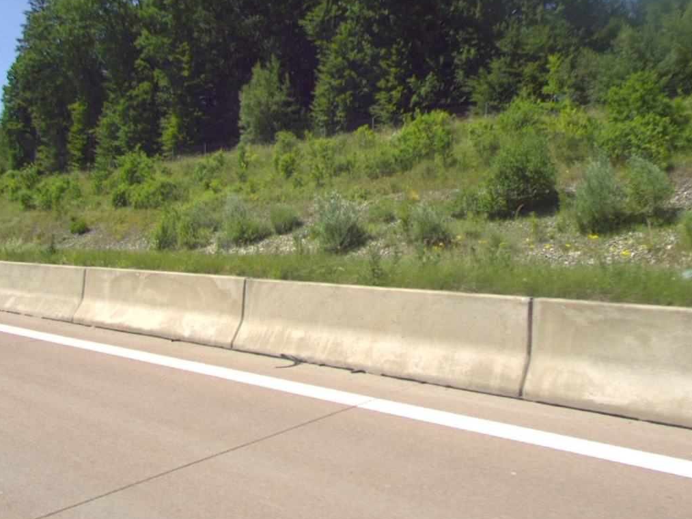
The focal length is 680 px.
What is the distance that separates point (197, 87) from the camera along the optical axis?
243 ft

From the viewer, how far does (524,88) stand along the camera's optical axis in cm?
5440

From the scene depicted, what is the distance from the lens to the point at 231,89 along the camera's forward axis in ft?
252

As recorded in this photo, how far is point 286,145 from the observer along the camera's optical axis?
56.6 m

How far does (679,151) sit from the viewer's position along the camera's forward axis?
35.8 meters

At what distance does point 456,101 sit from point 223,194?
23145 millimetres

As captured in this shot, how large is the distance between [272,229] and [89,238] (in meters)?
20.4

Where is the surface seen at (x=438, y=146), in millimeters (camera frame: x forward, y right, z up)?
(42999, 5783, 6934)

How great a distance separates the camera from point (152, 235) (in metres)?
49.3

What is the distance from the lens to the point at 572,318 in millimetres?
5806

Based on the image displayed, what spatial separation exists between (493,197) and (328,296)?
31.6 m

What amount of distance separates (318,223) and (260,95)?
32372 millimetres

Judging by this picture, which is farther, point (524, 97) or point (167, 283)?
point (524, 97)

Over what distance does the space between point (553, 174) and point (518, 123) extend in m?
11.7

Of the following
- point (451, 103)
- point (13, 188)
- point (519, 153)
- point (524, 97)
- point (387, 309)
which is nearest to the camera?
point (387, 309)

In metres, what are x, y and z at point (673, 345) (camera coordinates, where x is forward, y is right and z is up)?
(5.32, 2.42, -0.61)

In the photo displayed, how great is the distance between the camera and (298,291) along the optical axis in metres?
7.54

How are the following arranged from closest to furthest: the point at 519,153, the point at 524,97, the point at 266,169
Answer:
the point at 519,153, the point at 524,97, the point at 266,169

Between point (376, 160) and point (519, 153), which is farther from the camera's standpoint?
point (376, 160)

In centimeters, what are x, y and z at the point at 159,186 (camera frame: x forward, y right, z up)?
(5372, -1505, 573)

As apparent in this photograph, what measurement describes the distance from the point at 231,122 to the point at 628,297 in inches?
2872

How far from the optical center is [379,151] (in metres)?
49.8

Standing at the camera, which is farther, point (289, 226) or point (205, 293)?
point (289, 226)
